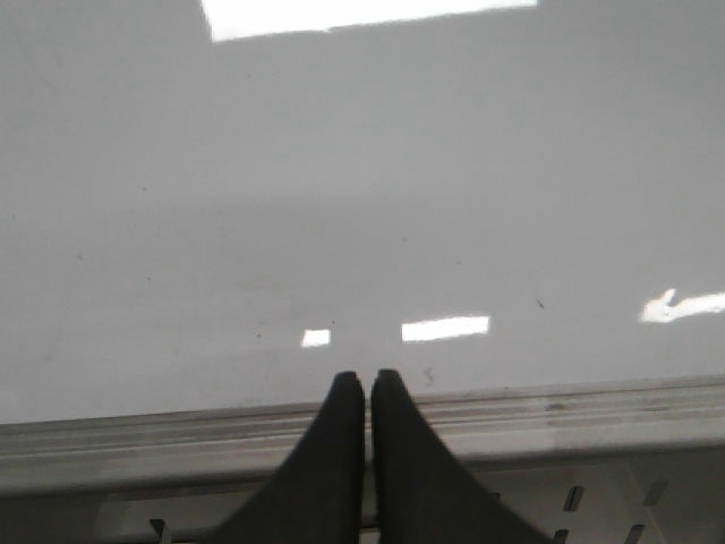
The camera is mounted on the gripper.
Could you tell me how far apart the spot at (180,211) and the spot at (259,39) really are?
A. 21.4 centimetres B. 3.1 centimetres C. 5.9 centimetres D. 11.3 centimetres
C. 5.9 centimetres

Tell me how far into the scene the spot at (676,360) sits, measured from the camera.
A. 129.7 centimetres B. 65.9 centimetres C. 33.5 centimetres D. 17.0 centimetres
D. 17.0 centimetres

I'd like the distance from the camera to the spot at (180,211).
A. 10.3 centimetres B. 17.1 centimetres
B. 17.1 centimetres

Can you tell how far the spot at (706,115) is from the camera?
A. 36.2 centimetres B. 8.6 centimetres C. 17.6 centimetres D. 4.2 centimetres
C. 17.6 centimetres

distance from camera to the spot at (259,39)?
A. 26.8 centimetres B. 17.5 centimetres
B. 17.5 centimetres

